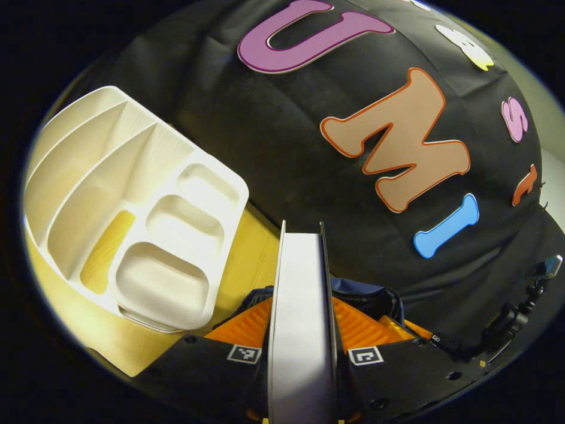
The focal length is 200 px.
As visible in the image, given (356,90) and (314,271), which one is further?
(356,90)

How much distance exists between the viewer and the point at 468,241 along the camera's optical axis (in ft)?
1.463

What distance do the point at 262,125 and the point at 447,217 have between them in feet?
1.851

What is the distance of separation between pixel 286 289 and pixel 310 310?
0.023 m

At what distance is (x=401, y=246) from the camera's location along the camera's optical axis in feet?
1.643

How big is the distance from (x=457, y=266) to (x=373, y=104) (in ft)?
2.634

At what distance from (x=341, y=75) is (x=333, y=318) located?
1.268 ft

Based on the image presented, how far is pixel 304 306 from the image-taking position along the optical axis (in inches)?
4.15

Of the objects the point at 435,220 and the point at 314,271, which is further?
the point at 435,220

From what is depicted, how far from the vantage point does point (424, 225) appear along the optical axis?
0.439 meters

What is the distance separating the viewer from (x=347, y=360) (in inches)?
2.26

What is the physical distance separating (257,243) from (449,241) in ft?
2.070

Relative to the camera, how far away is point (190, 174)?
24.9cm

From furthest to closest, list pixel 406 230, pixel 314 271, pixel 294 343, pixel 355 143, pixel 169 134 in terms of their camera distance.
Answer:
pixel 406 230 > pixel 355 143 > pixel 169 134 > pixel 314 271 > pixel 294 343

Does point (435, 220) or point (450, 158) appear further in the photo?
point (435, 220)

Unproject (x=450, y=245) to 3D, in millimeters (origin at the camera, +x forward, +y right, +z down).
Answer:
(470, 582, 133)

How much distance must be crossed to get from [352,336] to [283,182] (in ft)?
1.264

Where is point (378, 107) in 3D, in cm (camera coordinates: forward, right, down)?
(26.9, 16.7, -22.1)

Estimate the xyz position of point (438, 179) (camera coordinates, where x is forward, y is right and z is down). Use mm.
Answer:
(337, 364, -92)

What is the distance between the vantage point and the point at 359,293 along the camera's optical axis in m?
0.190

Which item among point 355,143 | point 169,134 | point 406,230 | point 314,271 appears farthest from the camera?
point 406,230

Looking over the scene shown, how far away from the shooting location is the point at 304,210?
18.13 inches

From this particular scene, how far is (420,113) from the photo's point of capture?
0.819 feet
